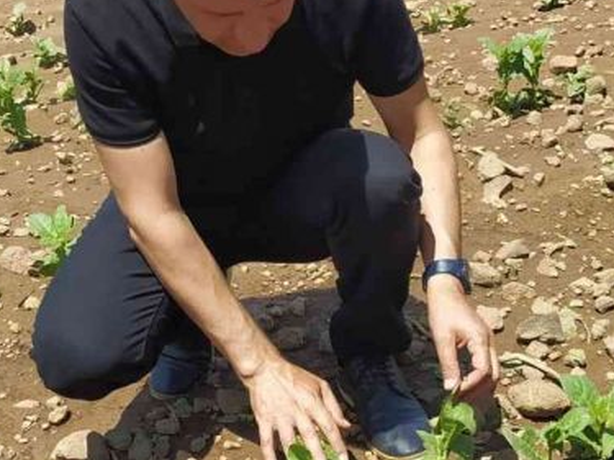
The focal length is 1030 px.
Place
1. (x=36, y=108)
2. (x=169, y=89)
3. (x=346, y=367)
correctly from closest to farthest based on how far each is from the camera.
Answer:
(x=169, y=89), (x=346, y=367), (x=36, y=108)

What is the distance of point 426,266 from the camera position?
116 inches

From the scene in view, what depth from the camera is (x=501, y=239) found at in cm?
409

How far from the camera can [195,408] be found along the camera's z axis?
137 inches

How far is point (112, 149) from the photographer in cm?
283

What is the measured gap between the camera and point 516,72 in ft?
16.5

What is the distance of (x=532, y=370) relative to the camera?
11.2 ft

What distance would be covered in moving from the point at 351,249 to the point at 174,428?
0.88 metres

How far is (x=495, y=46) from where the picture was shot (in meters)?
4.96

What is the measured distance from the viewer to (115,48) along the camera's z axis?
2766mm

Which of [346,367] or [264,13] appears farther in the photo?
[346,367]

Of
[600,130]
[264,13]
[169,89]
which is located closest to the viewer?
[264,13]

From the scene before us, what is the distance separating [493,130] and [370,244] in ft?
6.83

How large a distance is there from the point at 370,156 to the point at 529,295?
3.56 feet

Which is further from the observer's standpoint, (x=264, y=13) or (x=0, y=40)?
(x=0, y=40)

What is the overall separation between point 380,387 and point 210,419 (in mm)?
601

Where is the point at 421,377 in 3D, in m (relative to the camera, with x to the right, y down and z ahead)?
(0.39, 0.50, 3.49)

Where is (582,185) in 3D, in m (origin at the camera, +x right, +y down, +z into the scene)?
(1.16, -0.19, 4.32)

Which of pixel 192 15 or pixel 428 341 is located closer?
pixel 192 15

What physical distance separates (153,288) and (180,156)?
0.43 metres

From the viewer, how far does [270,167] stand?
318 cm

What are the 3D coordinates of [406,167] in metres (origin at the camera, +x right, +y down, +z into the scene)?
(0.29, -0.18, 2.97)

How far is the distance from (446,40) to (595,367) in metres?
2.97
